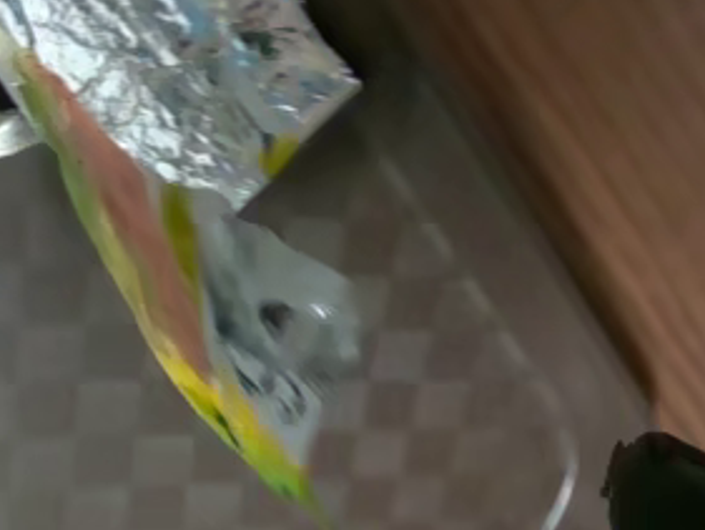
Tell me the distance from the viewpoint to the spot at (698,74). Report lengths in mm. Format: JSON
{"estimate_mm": 190}
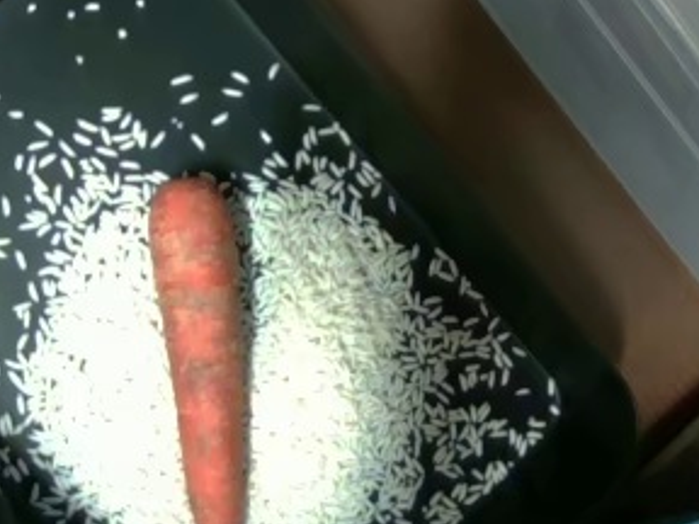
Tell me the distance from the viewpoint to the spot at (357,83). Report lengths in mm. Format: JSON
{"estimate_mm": 271}
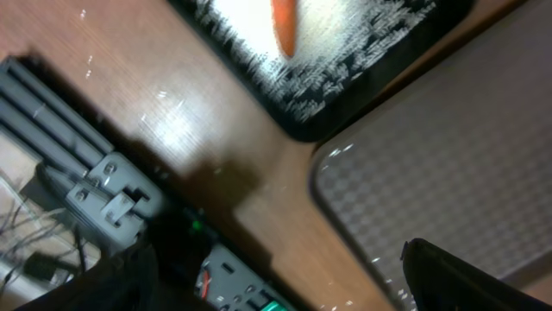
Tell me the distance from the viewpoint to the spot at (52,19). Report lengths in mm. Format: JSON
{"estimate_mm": 231}
